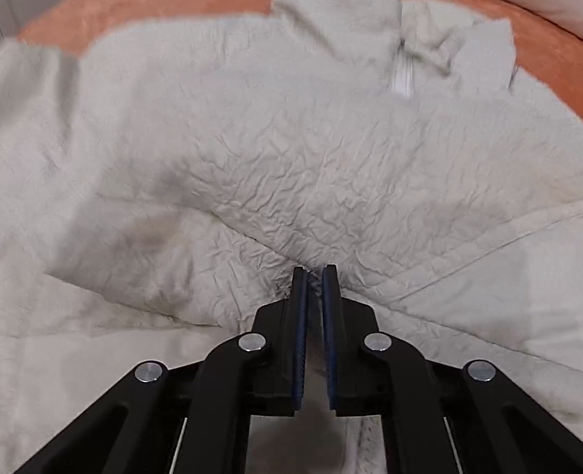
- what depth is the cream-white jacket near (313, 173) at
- 5.0 inches
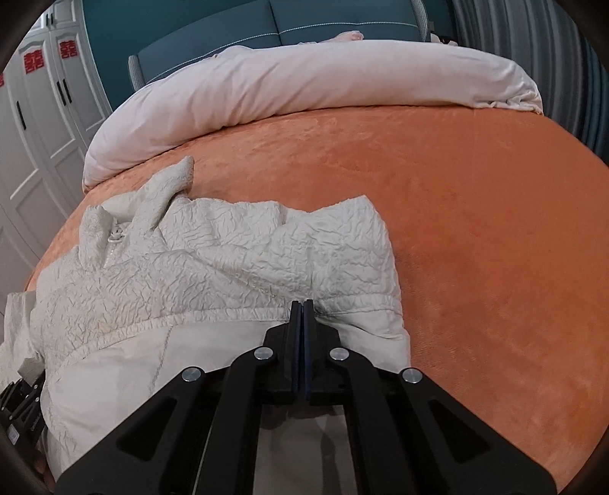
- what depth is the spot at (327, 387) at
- 2.6 inches
